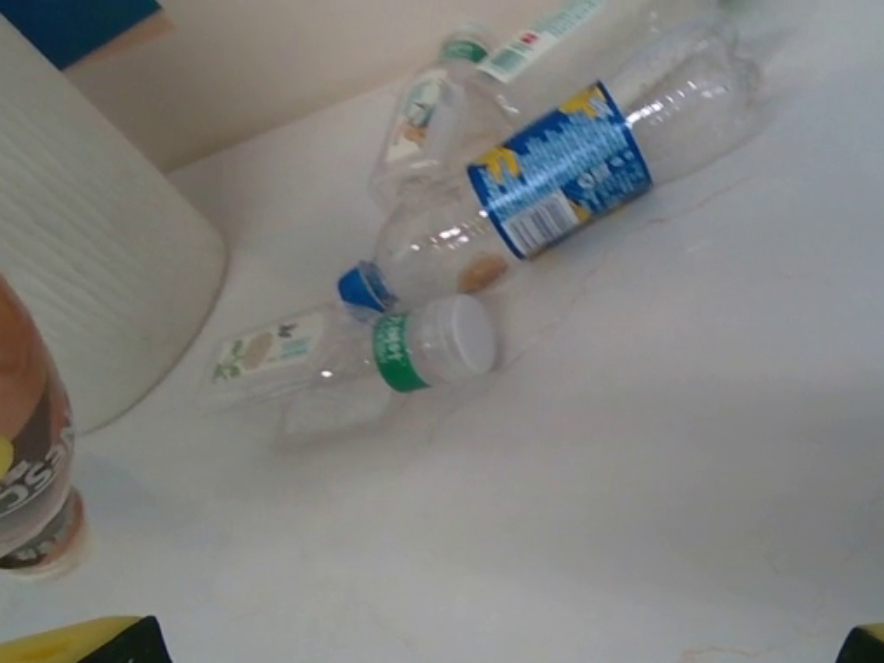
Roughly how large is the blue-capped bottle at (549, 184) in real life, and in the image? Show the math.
True size ≈ 22.4 cm
Endpoints: (357, 304), (748, 60)
Size in pixels = √((748 − 357)² + (304 − 60)²) = 461 px
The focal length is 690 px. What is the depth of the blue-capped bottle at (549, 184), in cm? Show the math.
Depth = focal length × true size / size in pixels = 690 × 22.4 / 461 = 33.5 cm
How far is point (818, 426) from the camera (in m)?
0.249
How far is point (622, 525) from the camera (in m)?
0.269
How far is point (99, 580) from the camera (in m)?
0.429
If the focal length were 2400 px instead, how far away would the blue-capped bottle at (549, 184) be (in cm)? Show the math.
Depth = focal length × true size / size in pixels = 2400 × 22.4 / 461 = 116.6 cm
